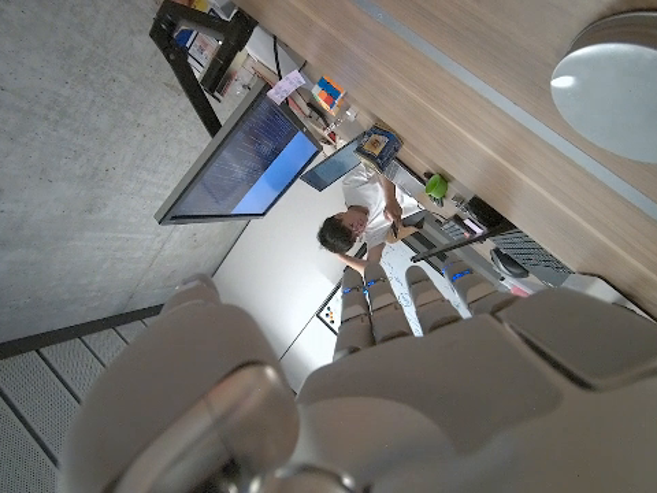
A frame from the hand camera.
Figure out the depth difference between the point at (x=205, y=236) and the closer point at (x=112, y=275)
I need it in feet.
1.7 ft

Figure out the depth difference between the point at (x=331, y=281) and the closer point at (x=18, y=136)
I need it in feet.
4.8 ft

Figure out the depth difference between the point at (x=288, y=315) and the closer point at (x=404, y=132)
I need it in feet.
6.3 ft

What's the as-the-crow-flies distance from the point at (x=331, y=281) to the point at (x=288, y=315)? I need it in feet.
1.5 ft

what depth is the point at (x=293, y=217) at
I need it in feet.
8.1 ft

